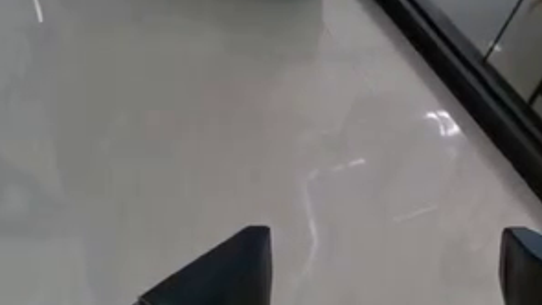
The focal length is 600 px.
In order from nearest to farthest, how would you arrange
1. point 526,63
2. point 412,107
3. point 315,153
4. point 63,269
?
point 63,269 < point 315,153 < point 412,107 < point 526,63

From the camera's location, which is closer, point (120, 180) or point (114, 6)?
point (120, 180)

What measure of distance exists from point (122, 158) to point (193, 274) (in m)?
0.24

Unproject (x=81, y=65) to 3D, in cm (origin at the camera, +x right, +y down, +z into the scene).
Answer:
(-10.9, -5.1, 36.0)

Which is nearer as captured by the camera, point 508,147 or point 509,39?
point 508,147

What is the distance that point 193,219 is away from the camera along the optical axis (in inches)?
11.74

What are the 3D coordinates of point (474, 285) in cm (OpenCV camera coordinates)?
(10.3, 6.7, 29.3)

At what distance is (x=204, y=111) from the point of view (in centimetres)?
34.9

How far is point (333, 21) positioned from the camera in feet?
1.40

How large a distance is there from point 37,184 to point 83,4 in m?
0.15

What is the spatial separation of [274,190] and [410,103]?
11.8cm

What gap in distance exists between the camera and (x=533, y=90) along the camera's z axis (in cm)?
170.4

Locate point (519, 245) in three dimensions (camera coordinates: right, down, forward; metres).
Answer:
(0.040, 0.015, 0.094)

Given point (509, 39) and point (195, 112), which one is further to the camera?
point (509, 39)

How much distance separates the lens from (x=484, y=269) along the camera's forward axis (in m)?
0.30

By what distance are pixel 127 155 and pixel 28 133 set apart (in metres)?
0.05

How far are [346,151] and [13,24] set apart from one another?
215mm

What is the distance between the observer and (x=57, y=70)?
1.162 feet

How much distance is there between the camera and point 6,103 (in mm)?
332

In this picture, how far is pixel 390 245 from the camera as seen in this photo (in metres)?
0.30

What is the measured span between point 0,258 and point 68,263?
2.8 centimetres

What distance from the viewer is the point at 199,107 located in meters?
0.35

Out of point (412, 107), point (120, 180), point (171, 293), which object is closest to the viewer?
point (171, 293)
